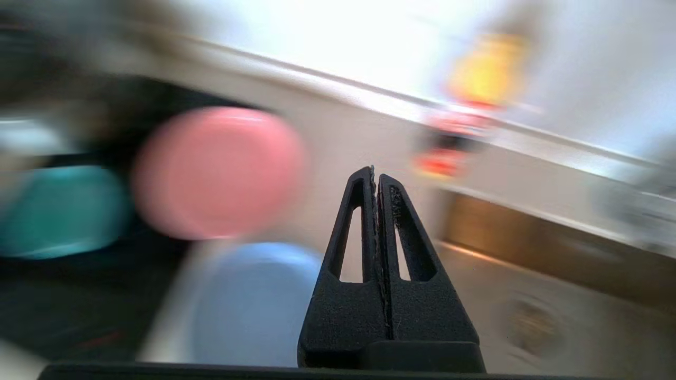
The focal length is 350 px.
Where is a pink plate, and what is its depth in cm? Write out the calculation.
Pixel: (219, 164)
Edges: (134, 173), (301, 173)
Apparent size = 301 − 134 = 167 px
Actual size ≈ 24.5 cm
Depth = focal length × actual size ÷ apparent size = 350 × 24.5 ÷ 167 = 51.3 cm
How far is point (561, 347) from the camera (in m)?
0.603
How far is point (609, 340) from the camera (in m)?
0.609
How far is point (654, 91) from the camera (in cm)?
37.2
